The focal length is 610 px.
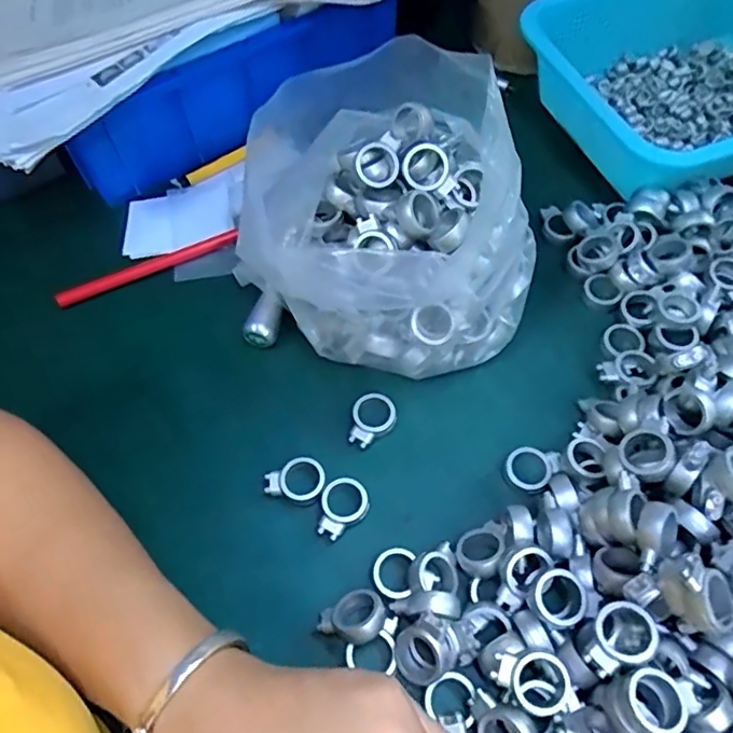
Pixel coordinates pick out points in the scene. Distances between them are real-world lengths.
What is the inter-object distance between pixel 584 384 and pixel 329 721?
25.7cm

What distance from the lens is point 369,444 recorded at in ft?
1.182

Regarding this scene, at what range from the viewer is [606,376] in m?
0.361

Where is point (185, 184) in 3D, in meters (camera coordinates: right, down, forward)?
(-0.140, -0.141, 0.473)

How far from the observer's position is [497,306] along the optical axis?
1.217 ft

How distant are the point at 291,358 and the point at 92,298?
0.155m

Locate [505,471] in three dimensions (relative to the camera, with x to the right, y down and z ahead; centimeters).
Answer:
(8.0, 6.0, 34.9)

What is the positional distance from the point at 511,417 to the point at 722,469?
0.113 m

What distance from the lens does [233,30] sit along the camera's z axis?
0.411 meters

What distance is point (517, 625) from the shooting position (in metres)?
0.295

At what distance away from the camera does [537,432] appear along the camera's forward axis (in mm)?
359

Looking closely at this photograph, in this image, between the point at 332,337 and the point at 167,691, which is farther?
the point at 332,337

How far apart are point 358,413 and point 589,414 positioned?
0.443 ft

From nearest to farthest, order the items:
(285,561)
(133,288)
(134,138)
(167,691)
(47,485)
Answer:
(167,691) < (47,485) < (285,561) < (133,288) < (134,138)

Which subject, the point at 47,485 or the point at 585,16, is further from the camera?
the point at 585,16

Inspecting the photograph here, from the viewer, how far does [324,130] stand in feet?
1.242

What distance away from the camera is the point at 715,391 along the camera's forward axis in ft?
1.070

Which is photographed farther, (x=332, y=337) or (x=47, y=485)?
(x=332, y=337)

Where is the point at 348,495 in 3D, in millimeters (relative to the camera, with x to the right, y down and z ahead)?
(-10, 72, 340)

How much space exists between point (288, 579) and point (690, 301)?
29.0 centimetres

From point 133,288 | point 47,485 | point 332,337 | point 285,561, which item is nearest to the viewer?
point 47,485

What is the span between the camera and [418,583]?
308 mm

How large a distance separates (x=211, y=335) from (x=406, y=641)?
8.87 inches
